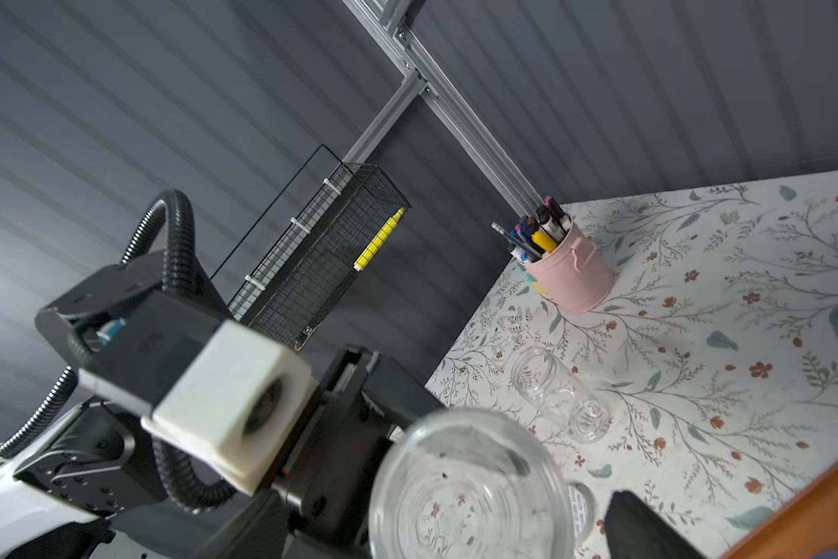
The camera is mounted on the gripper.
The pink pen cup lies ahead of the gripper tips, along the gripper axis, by 40 cm.
